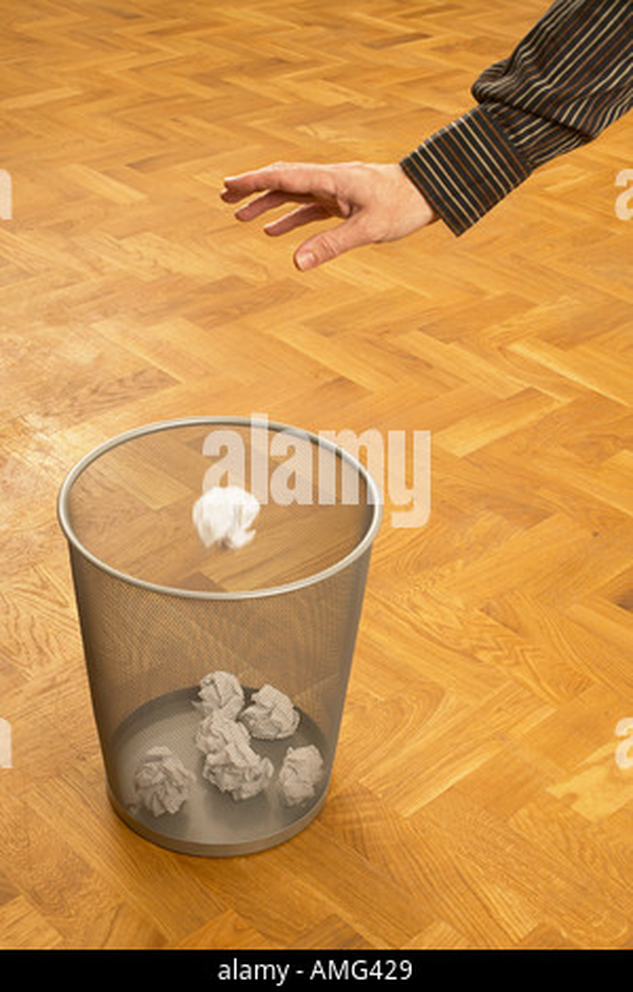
the bin rim depth (from camera):
1.6 meters
the bin base depth (from camera):
1.8 meters
the white scrunched paper ball at 233,758 depth (from camera):
1.8 meters
the mesh waste paper bin depth (from camera):
1.7 meters
the shirt cuff depth (from camera):
1.8 meters
the crumpled paper ball in mid-air at 226,516 depth (from camera):
1.9 meters
farther from lens, pixel 136,796 or pixel 410,418:
pixel 410,418
pixel 186,708 distance to camera:
1.8 meters
